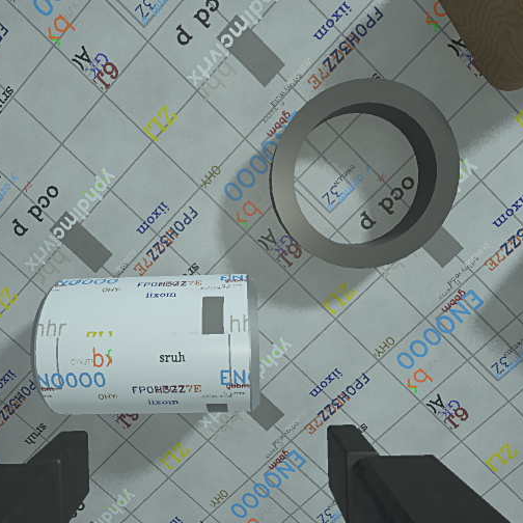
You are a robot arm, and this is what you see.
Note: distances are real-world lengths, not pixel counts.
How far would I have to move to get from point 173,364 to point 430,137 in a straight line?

17.7 cm

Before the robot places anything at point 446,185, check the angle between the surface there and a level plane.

0°

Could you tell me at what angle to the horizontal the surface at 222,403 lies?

37°

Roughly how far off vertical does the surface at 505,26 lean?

0°

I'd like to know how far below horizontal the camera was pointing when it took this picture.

83°

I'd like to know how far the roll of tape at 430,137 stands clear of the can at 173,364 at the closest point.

3.2 cm

